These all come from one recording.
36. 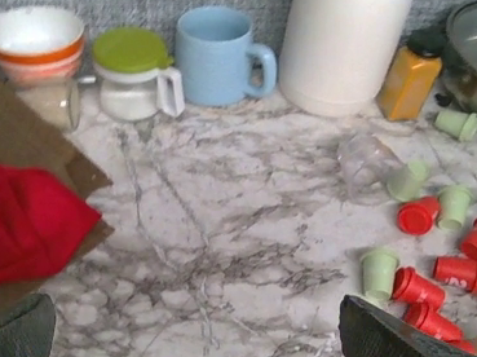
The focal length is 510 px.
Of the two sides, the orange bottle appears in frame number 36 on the right.
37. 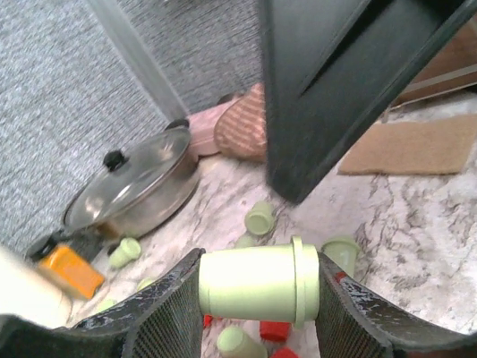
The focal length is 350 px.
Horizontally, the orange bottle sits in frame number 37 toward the left.
